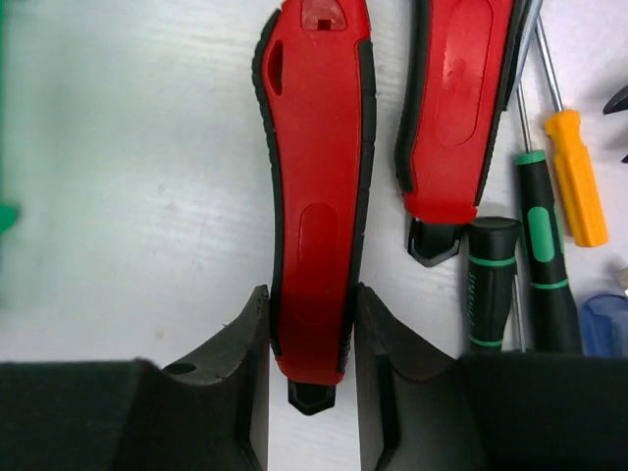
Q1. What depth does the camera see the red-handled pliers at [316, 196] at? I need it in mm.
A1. It's 125 mm away.

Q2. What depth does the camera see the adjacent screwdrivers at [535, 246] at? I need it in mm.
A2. It's 141 mm away.

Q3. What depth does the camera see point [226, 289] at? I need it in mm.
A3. It's 165 mm away.

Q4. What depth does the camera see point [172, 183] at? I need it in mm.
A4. It's 155 mm away.

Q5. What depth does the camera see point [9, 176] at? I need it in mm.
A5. It's 158 mm away.

